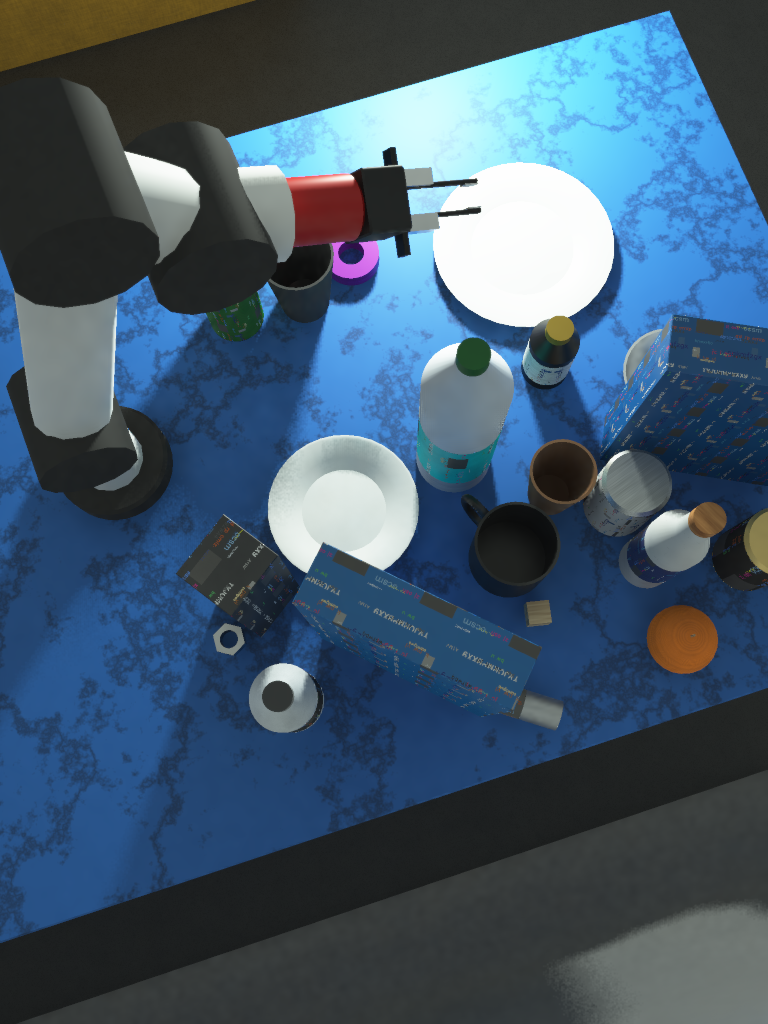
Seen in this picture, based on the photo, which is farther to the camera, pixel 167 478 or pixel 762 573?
pixel 167 478

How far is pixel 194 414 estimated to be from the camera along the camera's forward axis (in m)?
1.127

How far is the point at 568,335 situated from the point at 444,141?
361 mm

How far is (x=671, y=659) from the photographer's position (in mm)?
998

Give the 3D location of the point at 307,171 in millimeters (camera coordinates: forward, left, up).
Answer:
(1199, 98, 435)

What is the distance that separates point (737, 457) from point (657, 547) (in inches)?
6.62

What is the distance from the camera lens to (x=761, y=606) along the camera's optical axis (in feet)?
3.495

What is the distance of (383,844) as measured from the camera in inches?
68.83

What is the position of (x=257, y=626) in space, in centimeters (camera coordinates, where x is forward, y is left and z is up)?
(100.5, 13.5, -12.2)

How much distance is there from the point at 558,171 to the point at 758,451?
17.49 inches

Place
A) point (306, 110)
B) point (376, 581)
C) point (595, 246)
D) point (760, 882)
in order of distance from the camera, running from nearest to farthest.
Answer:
point (376, 581), point (760, 882), point (595, 246), point (306, 110)

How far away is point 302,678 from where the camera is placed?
3.112ft

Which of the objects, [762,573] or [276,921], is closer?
[762,573]

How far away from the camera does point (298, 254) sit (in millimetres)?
1113

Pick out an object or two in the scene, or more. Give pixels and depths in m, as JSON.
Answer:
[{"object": "mug", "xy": [511, 546], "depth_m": 1.081}, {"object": "bottle", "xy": [670, 544], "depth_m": 0.917}]

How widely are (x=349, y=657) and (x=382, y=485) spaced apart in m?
0.202

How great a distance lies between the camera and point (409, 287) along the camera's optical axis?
1.161 metres

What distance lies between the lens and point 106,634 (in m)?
1.069
